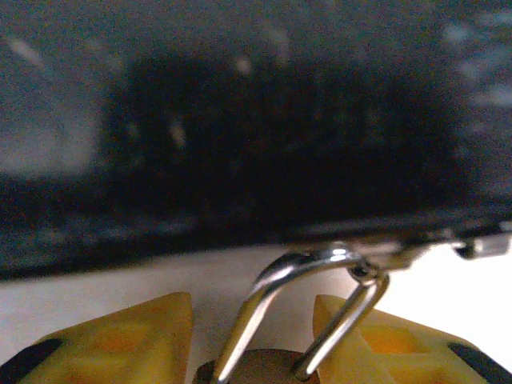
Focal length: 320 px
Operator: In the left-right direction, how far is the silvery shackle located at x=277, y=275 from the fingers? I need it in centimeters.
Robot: right 0.4
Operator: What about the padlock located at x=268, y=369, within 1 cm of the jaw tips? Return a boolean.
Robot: False
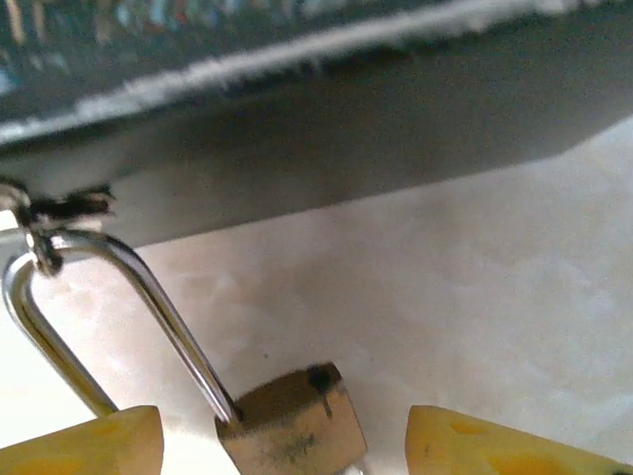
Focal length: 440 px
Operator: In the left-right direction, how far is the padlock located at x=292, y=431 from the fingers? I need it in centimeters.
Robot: right 0.2
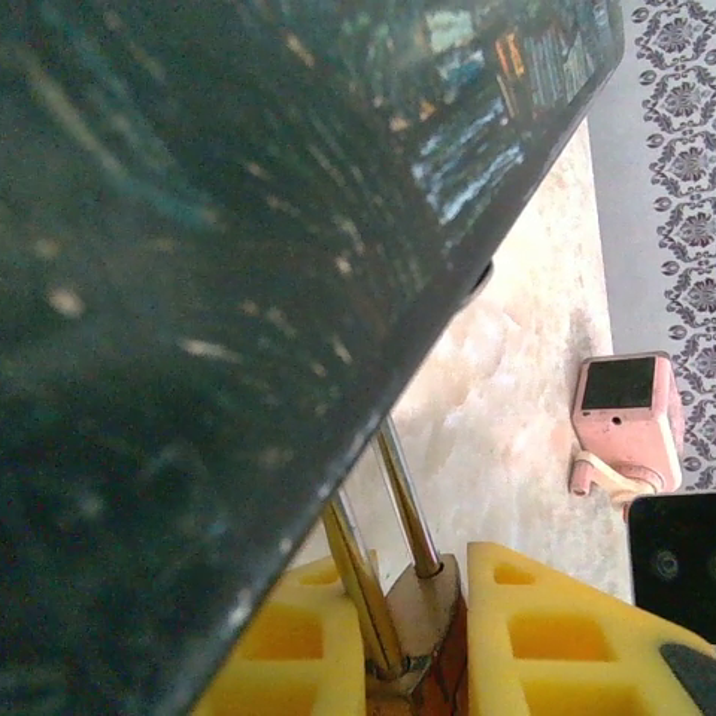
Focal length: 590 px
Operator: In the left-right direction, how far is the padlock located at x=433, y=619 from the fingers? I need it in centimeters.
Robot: right 0.1
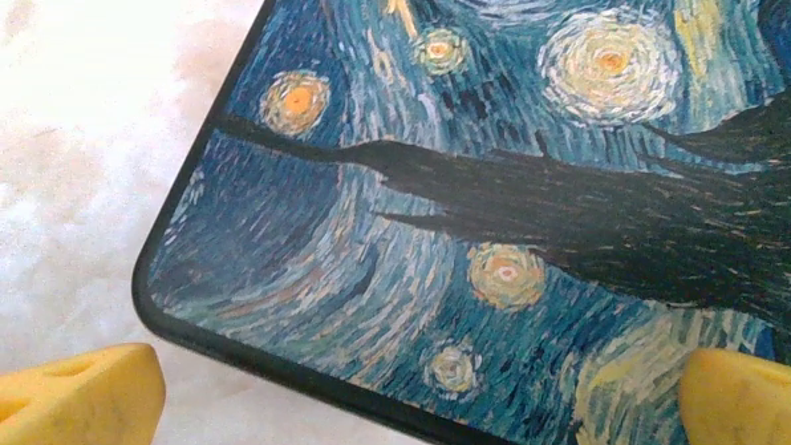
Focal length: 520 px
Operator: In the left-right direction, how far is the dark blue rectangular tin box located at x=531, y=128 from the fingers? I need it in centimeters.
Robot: right 2.4
